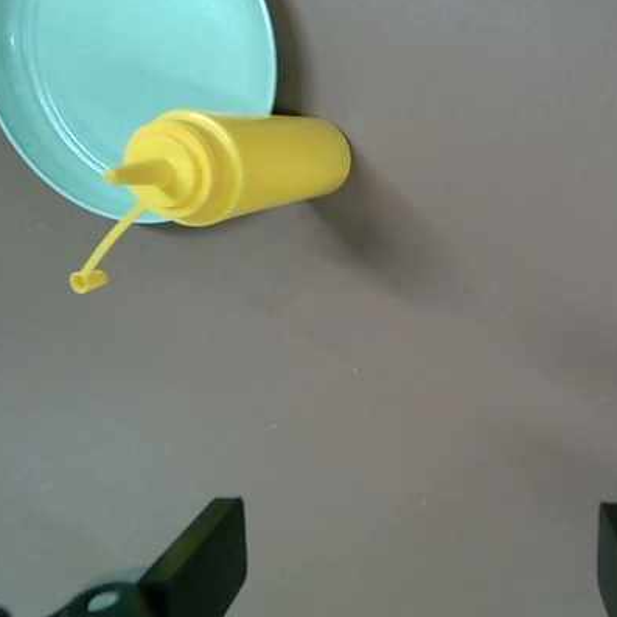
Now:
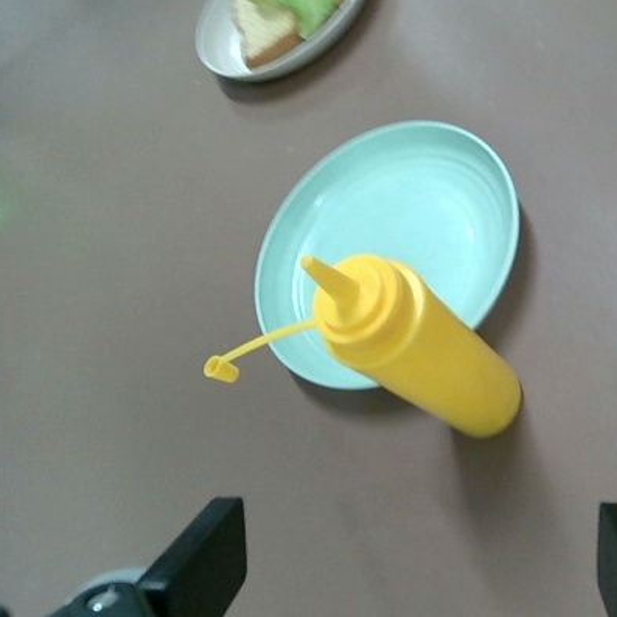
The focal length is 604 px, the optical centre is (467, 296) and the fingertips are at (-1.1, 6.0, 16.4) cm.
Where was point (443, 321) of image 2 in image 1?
[252, 137]
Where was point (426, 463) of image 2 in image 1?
[302, 233]
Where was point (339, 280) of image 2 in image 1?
[148, 169]
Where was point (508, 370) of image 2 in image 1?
[324, 126]
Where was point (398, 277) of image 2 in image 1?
[193, 130]
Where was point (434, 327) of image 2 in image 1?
[249, 150]
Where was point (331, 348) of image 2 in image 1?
[178, 221]
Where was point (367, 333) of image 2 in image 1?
[202, 197]
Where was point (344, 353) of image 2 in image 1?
[192, 219]
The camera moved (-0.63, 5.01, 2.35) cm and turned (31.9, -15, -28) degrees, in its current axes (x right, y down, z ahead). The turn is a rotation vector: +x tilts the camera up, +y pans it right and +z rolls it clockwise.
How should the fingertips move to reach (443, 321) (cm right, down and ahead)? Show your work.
In image 1: (252, 137)
Lens distortion: small
With the camera's turn undone = (252, 137) rotated by (-31.9, 15, 28) degrees = (431, 429)
Disparity in y = 429 − 321 = 108 px
Pixels from centre = 429 − 296 = 133 px
Depth = (focal length × move down − pixels from centre × move ahead) / disparity = (604 × 5.01 − 133 × 2.35) / 108 = (3026.04 − 312.55) / 108 = 2713.49 / 108 = 25.1 cm
Right of the camera = (x − centre x) × depth / focal length = (443 − 467) × 25.1 / 604 = -1.0 cm
Down from the camera = (y − centre y) × depth / focal length = (321 − 296) × 25.1 / 604 = 1.0 cm
From the fingertips = (right, down, depth) − fingertips = (-1.0, 1.0, 25.1) − (-1.1, 6.0, 16.4) = (0.1, -5.0, 8.7) cm
Is that point where the fingertips would close? no
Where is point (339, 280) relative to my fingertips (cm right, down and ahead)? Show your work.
In image 1: (148, 169)
Lens distortion: small
With the camera's turn undone = (148, 169) rotated by (-31.9, 15, 28) degrees = (337, 411)
Disparity in y = 411 − 280 = 131 px
Pixels from centre = 411 − 296 = 115 px
Depth = (focal length × move down − pixels from centre × move ahead) / disparity = (604 × 5.01 − 115 × 2.35) / 131 = (3026.04 − 270.25) / 131 = 2755.79 / 131 = 21.0 cm
Right of the camera = (x − centre x) × depth / focal length = (339 − 467) × 21.0 / 604 = -4.5 cm
Down from the camera = (y − centre y) × depth / focal length = (280 − 296) × 21.0 / 604 = -0.6 cm
From the fingertips = (right, down, depth) − fingertips = (-4.5, -0.6, 21.0) − (-1.1, 6.0, 16.4) = (-3.4, -6.6, 4.6) cm
Is that point where the fingertips would close? no
